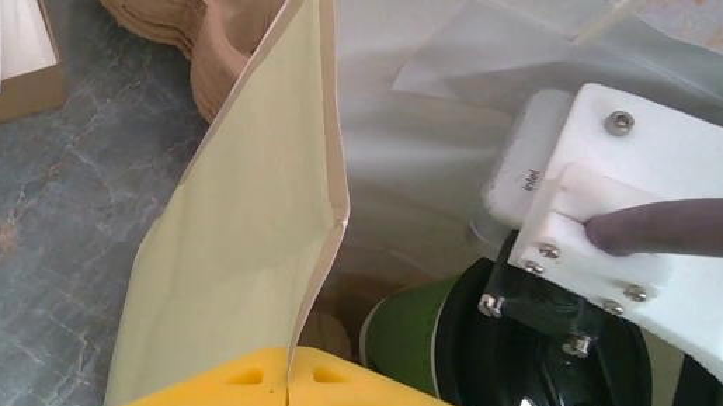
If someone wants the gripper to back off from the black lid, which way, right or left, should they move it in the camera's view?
left

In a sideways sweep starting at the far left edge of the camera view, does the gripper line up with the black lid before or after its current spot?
after

